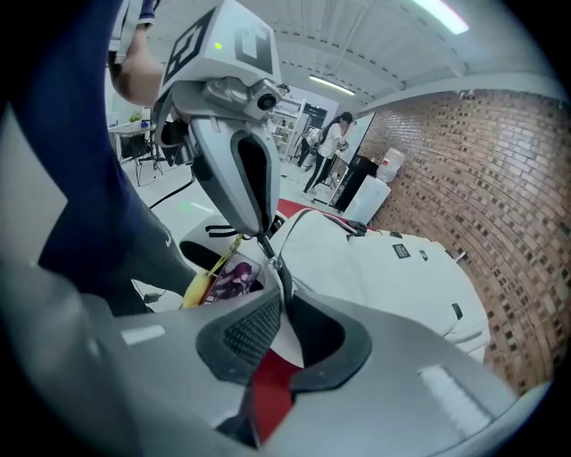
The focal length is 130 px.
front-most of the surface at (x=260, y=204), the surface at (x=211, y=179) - the surface at (x=211, y=179)
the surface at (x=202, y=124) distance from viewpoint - 0.07 m
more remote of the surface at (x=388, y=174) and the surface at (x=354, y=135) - the surface at (x=354, y=135)
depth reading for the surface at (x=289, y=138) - 3.69 m
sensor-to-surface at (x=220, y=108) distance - 0.08 m
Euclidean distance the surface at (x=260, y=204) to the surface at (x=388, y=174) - 1.94 m
